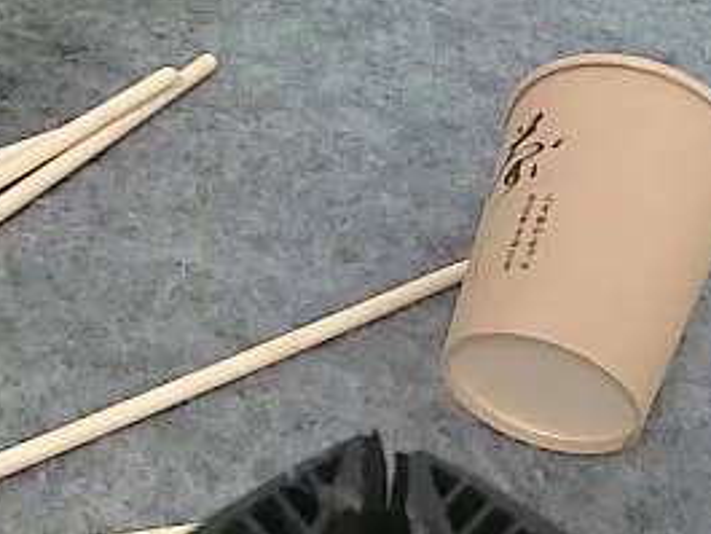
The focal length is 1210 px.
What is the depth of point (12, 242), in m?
0.324
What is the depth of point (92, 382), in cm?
30.5
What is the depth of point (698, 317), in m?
0.372
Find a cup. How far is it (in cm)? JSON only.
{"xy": [596, 250], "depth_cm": 30.2}
